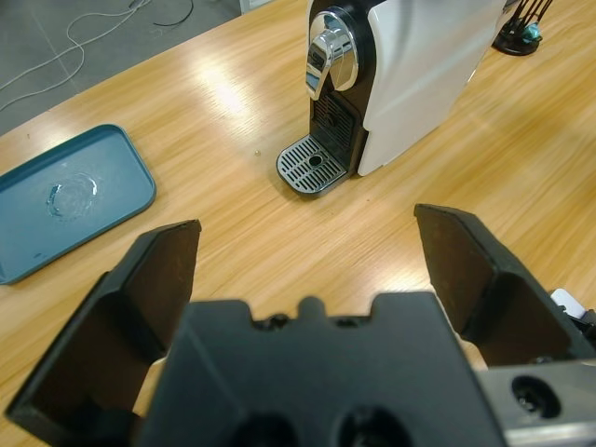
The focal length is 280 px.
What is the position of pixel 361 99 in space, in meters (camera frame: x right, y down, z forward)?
(0.056, -0.140, 0.271)

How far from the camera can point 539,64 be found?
49.3 centimetres

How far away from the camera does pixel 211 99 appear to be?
454mm

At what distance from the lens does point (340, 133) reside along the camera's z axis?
13.28 inches

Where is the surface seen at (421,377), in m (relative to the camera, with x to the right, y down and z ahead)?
(0.019, 0.022, 0.045)

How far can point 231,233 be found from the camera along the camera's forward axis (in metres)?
0.373

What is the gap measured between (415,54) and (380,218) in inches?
7.59

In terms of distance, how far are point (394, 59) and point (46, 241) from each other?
1.529ft

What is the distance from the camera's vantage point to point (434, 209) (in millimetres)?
105

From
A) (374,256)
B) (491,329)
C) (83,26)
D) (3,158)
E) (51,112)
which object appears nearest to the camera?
(491,329)

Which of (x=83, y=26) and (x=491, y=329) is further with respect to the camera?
(x=83, y=26)

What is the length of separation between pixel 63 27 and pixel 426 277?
2508 millimetres

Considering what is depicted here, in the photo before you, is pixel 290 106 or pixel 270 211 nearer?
pixel 270 211

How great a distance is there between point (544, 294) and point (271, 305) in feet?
0.981

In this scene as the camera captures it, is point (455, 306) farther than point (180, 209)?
No

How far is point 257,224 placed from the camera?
37.8 cm

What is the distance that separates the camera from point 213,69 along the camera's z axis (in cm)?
47.7

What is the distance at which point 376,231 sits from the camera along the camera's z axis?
1.234 ft

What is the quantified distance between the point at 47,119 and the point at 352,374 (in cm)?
61.3

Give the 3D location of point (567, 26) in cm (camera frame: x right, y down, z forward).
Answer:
(54.9, -44.8, 53.9)

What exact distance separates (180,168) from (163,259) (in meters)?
0.363

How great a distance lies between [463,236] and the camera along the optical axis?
87 millimetres

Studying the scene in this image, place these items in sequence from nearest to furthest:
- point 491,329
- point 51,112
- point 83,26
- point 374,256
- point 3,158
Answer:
point 491,329, point 374,256, point 3,158, point 51,112, point 83,26
